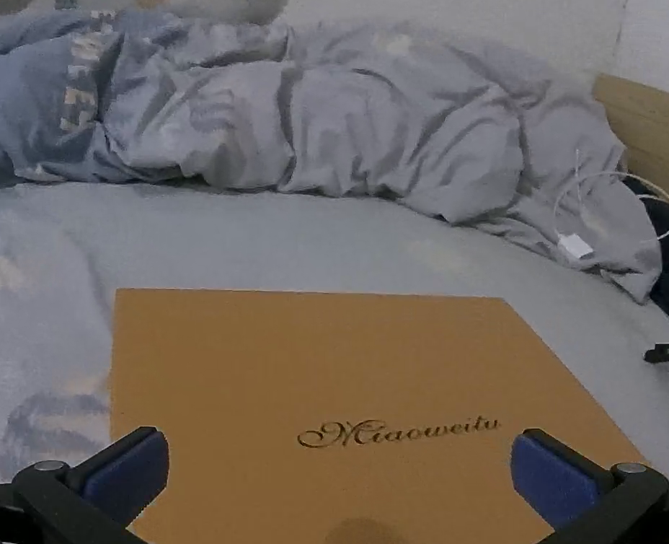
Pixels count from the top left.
Find the crumpled grey-blue duvet. Give the pixel, then the depth in inches. If something is missing from the image, reply 'can't see it'.
Answer:
(271, 117), 34 in
Give a pixel on the flat orange-brown mat, and its distance along the optical axis in inches. If something is missing from the image, reply 'can't see it'.
Answer:
(329, 376), 11 in
